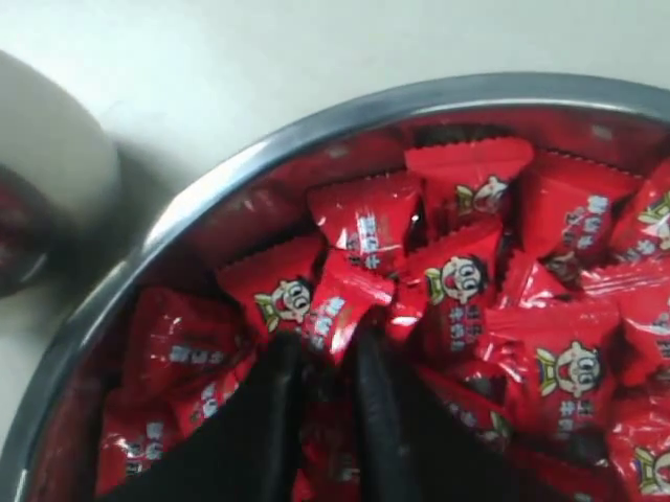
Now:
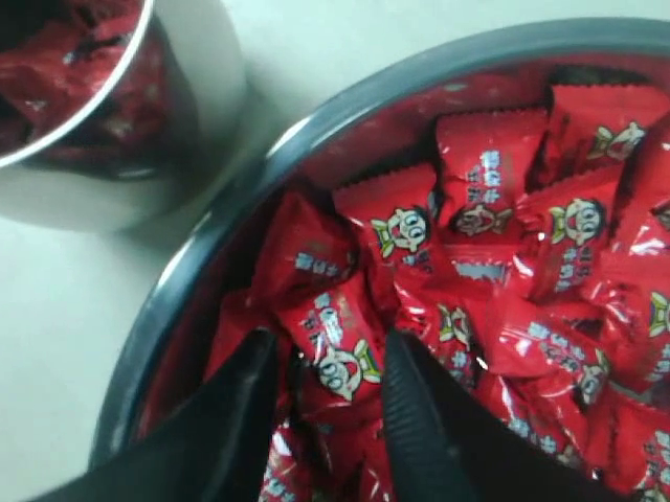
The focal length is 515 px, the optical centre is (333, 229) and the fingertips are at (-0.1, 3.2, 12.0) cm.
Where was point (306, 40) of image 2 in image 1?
[191, 122]
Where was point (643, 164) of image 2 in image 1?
[526, 212]
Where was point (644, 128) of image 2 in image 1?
[505, 180]
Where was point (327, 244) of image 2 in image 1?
[204, 331]
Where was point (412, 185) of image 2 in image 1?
[297, 256]
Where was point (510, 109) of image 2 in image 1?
[381, 174]
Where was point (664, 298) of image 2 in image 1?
[550, 354]
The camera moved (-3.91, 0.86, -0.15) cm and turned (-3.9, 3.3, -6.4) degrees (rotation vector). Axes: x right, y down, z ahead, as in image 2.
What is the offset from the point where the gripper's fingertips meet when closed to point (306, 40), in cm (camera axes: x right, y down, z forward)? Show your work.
In image 1: (191, 122)
Lens distortion: small
With the camera's turn undone = (191, 122) rotated by (3.9, -3.3, 6.4) degrees = (171, 65)
Shift in x = 171 - 306 = -135 px
Pixels from centre = 171 - 333 = -162 px
Depth = (focal length * move right - pixels from centre * move ahead) / shift = (515 * (-3.91) - (-162) * (-0.15)) / (-135) = (-2013.65 - 24.3) / (-135) = -2037.95 / (-135) = 15.1 cm
Right of the camera = (x - centre x) * depth / focal length = (306 - 333) * 15.1 / 515 = -0.8 cm
Down from the camera = (y - centre y) * depth / focal length = (40 - 229) * 15.1 / 515 = -5.5 cm
From the fingertips = (right, down, depth) - fingertips = (-0.8, -5.5, 15.1) - (-0.1, 3.2, 12.0) = (-0.7, -8.7, 3.1) cm
Between the fingers? no
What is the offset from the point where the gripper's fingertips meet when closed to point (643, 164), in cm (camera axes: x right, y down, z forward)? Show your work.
In image 1: (526, 212)
Lens distortion: small
With the camera's turn undone = (526, 212) rotated by (3.9, -3.3, 6.4) degrees = (496, 197)
Shift in x = 496 - 643 = -147 px
Pixels from centre = 496 - 333 = 163 px
Depth = (focal length * move right - pixels from centre * move ahead) / shift = (515 * (-3.91) - 163 * (-0.15)) / (-147) = (-2013.65 - (-24.45)) / (-147) = -1989.2 / (-147) = 13.5 cm
Right of the camera = (x - centre x) * depth / focal length = (643 - 333) * 13.5 / 515 = 8.1 cm
Down from the camera = (y - centre y) * depth / focal length = (164 - 229) * 13.5 / 515 = -1.7 cm
From the fingertips = (right, down, depth) - fingertips = (8.1, -1.7, 13.5) - (-0.1, 3.2, 12.0) = (8.2, -4.9, 1.5) cm
Between the fingers? no
